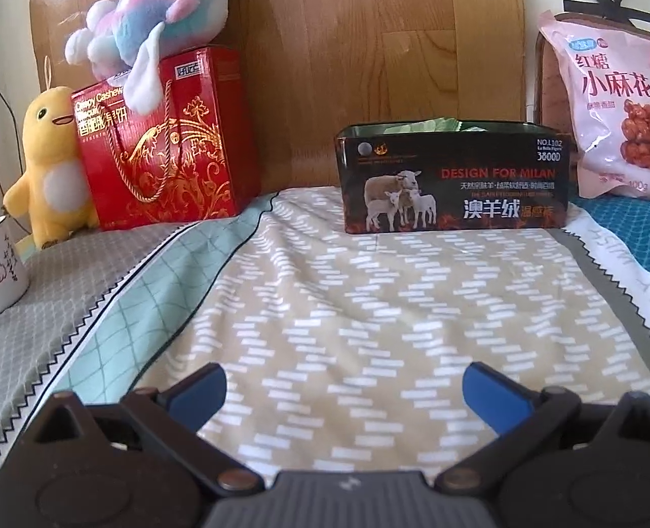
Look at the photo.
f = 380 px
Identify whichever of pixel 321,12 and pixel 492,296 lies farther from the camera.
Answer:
Pixel 321,12.
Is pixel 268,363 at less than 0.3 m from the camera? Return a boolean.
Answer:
True
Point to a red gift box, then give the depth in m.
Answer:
162,148, 0.392 m
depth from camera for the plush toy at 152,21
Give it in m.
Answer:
0.293 m.
